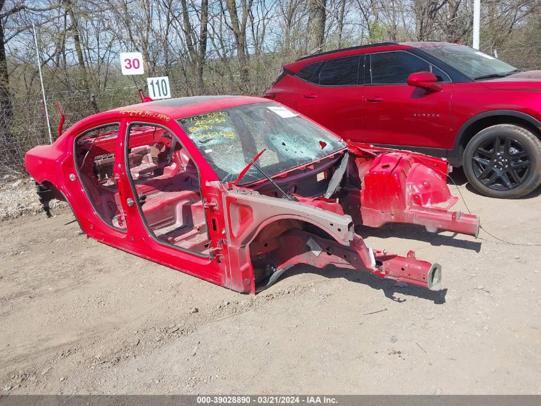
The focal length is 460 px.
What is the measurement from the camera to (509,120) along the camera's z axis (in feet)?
18.2

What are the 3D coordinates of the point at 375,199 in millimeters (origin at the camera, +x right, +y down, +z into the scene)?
(985, -36, 4282)

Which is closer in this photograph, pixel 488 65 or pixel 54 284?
pixel 54 284

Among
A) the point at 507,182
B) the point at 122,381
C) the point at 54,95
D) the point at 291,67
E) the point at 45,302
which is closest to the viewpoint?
the point at 122,381

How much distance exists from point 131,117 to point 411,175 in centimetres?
264

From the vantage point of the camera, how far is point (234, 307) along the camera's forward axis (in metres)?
3.68

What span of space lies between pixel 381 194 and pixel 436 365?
70.8 inches

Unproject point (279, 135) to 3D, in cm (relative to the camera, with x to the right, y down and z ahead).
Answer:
(9, -63, 427)

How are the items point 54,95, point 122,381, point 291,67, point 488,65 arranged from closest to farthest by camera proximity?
point 122,381 → point 488,65 → point 291,67 → point 54,95

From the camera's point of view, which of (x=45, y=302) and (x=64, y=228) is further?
(x=64, y=228)

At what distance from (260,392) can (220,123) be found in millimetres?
2291

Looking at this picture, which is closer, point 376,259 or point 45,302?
point 376,259

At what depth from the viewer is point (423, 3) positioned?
48.6 feet

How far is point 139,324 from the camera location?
3.62m

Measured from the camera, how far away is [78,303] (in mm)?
4042

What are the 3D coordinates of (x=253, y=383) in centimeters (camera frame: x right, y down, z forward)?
(-10, 111, 282)

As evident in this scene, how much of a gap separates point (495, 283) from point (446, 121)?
2.80m

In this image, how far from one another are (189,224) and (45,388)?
2.42 m

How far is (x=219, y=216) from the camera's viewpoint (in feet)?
11.8

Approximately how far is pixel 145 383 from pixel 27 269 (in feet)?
8.86

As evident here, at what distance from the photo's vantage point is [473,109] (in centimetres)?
561

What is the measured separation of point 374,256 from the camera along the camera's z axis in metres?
3.29

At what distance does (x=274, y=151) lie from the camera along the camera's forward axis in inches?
159
